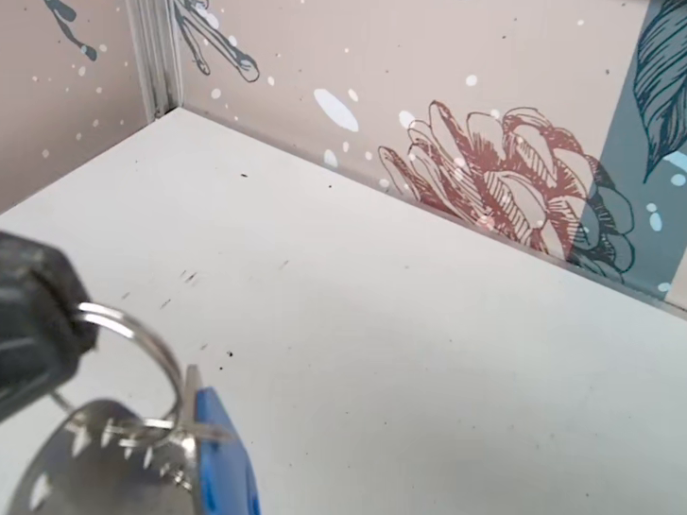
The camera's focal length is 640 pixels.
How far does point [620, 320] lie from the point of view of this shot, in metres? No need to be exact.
Approximately 0.57 metres.
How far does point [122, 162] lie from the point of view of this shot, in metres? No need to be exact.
Approximately 0.73 metres.
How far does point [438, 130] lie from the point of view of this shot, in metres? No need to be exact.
Approximately 0.67 metres.
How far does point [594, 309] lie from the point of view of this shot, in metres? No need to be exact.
Approximately 0.58 metres.
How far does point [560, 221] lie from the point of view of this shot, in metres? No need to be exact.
Approximately 0.64 metres.
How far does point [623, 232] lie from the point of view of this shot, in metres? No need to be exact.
Approximately 0.62 metres.
